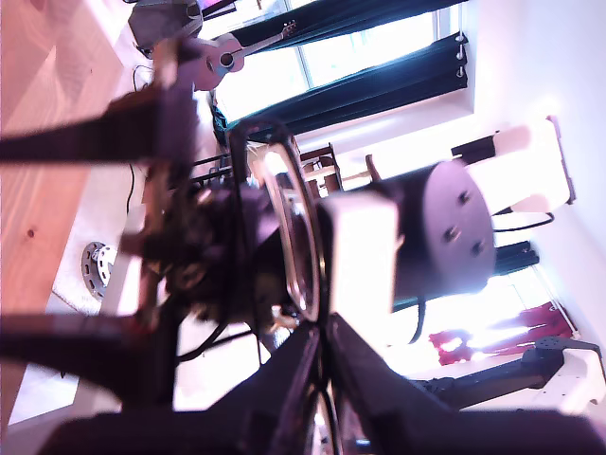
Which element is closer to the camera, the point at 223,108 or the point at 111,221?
the point at 111,221

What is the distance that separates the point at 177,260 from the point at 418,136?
3.90 m

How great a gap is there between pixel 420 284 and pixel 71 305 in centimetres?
147.8

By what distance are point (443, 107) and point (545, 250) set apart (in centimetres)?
149.6

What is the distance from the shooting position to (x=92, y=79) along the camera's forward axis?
1.483 feet

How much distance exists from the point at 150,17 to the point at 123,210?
128.8 cm

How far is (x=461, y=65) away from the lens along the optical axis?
11.969 ft

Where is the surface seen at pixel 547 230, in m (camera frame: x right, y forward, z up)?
(1.830, 3.311, 0.014)

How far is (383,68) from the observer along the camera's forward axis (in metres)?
3.64

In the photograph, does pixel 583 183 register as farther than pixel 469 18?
No

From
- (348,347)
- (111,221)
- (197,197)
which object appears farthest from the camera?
(111,221)

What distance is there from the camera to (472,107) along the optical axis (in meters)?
3.78

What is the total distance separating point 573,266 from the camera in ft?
10.18

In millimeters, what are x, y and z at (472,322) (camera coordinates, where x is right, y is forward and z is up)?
(1366, 3619, -758)

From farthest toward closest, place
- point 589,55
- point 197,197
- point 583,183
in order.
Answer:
point 583,183 → point 589,55 → point 197,197

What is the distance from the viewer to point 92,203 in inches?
67.03

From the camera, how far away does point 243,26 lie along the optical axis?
10.884 feet

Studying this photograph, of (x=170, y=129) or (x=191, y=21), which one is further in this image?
(x=191, y=21)

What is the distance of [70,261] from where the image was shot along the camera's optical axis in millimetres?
1447

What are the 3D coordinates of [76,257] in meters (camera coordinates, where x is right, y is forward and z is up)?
(-0.806, 1.487, -0.085)

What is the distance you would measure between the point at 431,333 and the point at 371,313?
375.5 cm

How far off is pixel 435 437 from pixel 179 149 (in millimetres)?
140

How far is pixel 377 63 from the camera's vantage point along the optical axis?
3.75 m
